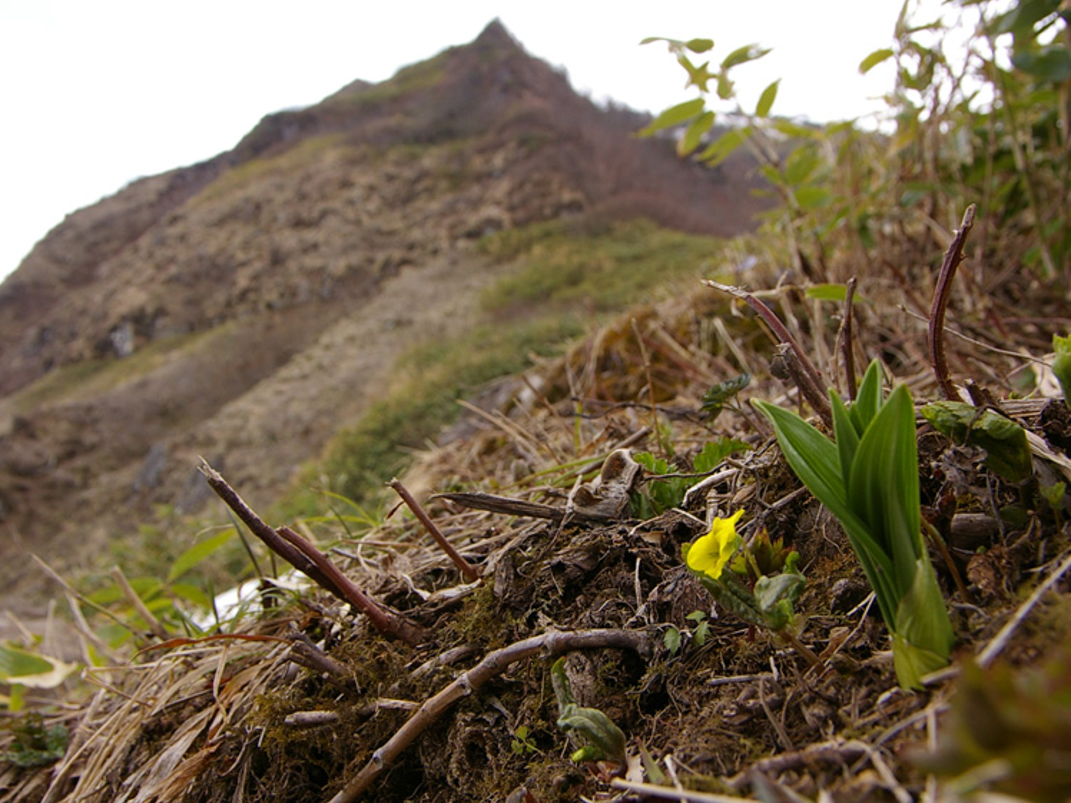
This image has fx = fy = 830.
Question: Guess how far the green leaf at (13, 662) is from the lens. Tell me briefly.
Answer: Maybe 0.556 metres.

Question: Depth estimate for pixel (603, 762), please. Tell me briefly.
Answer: The depth is 0.293 metres.

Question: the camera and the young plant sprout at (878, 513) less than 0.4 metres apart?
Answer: Yes

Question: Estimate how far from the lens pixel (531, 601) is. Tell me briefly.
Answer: 0.366 metres.

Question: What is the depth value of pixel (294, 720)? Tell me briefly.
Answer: Around 0.367 metres.

